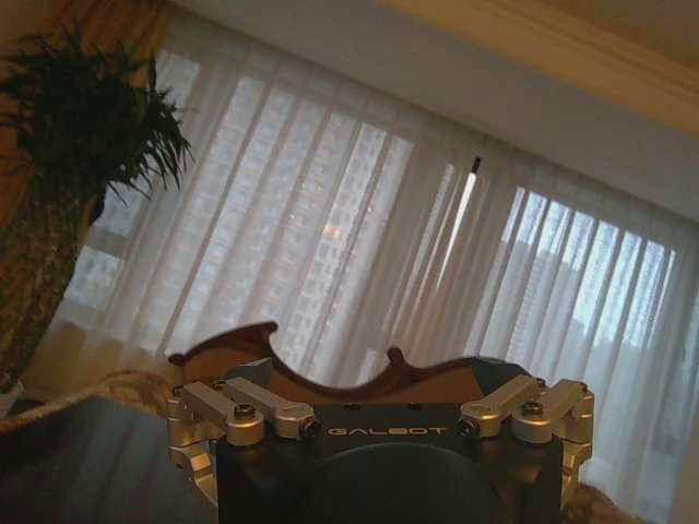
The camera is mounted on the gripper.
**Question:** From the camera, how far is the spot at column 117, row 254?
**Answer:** Around 236.5 centimeters.

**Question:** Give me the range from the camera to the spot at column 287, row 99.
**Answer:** 252.3 centimeters from the camera.

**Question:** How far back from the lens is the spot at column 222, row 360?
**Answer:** Roughly 175.2 centimeters.

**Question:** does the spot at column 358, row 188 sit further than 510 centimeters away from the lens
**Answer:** No.

